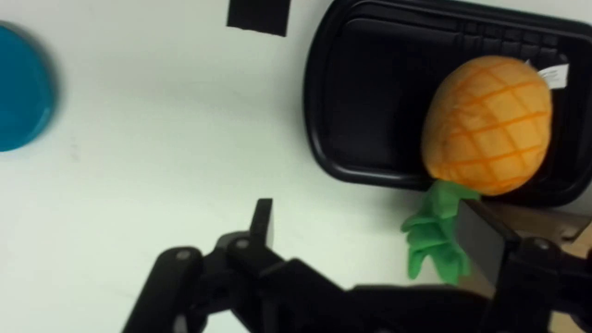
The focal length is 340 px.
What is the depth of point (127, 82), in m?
0.277
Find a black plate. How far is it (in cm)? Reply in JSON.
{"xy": [365, 106], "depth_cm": 29.1}
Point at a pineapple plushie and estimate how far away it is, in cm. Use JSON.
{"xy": [490, 125], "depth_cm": 22.1}
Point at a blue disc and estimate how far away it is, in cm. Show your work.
Position in the image: (21, 88)
Endpoints: (29, 34), (29, 142)
Span in pixels = 142 − 34 = 108 px
Physical span ≈ 8.6 cm
Depth = focal length × physical span ÷ span in pixels = 340 × 8.6 ÷ 108 = 27.1 cm
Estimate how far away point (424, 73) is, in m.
0.289
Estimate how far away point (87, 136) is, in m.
0.278
